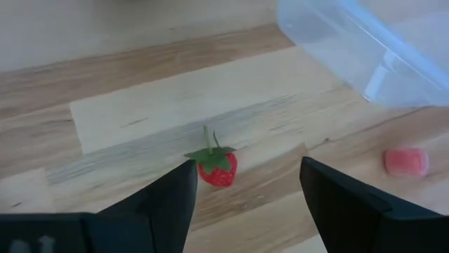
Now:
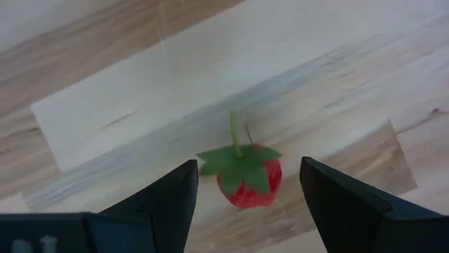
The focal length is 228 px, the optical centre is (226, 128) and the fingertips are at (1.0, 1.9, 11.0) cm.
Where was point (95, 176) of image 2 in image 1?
[111, 159]
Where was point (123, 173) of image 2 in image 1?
[132, 159]
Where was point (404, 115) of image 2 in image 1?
[311, 140]
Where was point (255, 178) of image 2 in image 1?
[223, 163]
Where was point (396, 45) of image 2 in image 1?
[311, 99]
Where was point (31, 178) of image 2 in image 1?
[56, 156]
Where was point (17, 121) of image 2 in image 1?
[55, 113]
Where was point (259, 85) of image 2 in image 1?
[230, 112]
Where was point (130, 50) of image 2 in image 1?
[151, 77]
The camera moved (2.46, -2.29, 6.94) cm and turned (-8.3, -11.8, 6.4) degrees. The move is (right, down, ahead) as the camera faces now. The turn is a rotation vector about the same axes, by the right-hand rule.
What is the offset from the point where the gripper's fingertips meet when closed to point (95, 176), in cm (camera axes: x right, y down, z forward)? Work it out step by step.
Match in image 1: (111, 159)
Lens distortion: small
Corrected for the turn = (111, 159) rotated by (8.3, 11.8, -6.4) degrees = (168, 134)
Parallax in x = 168 - 95 = 73 px
Pixels from centre = 168 - 226 = -58 px
Depth = (focal length * move right - pixels from centre * move ahead) / parallax = (228 * 2.46 - (-58) * 6.94) / 73 = (560.88 - (-402.52)) / 73 = 963.4 / 73 = 13.2 cm
Right of the camera = (x - centre x) * depth / focal length = (95 - 226) * 13.2 / 228 = -7.6 cm
Down from the camera = (y - centre y) * depth / focal length = (176 - 128) * 13.2 / 228 = 2.8 cm
From the fingertips = (right, down, depth) - fingertips = (-7.6, 2.8, 13.2) - (1.0, 1.9, 11.0) = (-8.6, 0.9, 2.2) cm
Would the fingertips close on that exact spot? no
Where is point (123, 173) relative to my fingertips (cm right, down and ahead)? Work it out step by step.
Match in image 1: (132, 159)
Lens distortion: small
Corrected for the turn = (132, 159) rotated by (8.3, 11.8, -6.4) degrees = (186, 132)
Parallax in x = 186 - 123 = 63 px
Pixels from centre = 186 - 226 = -40 px
Depth = (focal length * move right - pixels from centre * move ahead) / parallax = (228 * 2.46 - (-40) * 6.94) / 63 = (560.88 - (-277.6)) / 63 = 838.48 / 63 = 13.3 cm
Right of the camera = (x - centre x) * depth / focal length = (123 - 226) * 13.3 / 228 = -6.0 cm
Down from the camera = (y - centre y) * depth / focal length = (173 - 128) * 13.3 / 228 = 2.6 cm
From the fingertips = (right, down, depth) - fingertips = (-6.0, 2.6, 13.3) - (1.0, 1.9, 11.0) = (-7.0, 0.7, 2.3) cm
Would the fingertips close on that exact spot? no
